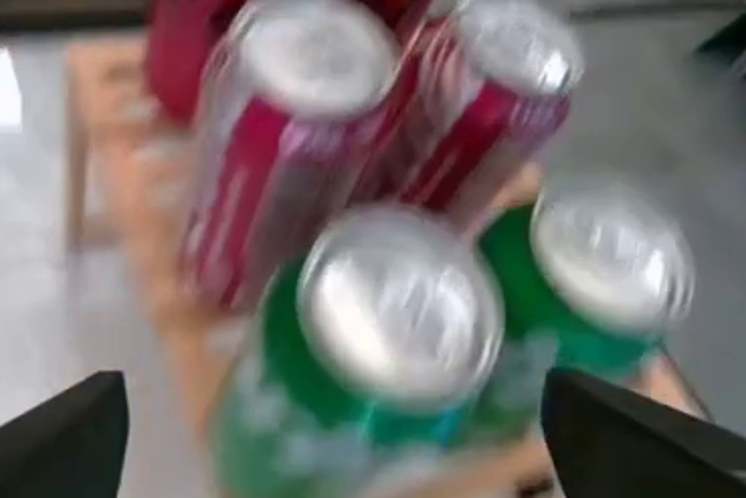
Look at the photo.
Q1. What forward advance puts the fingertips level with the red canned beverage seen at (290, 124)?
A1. 0.106 metres.

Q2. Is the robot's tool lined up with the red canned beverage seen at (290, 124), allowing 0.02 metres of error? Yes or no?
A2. No.

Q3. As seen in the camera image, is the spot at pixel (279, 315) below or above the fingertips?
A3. Above.

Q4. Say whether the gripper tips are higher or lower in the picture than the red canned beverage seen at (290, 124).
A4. Lower.

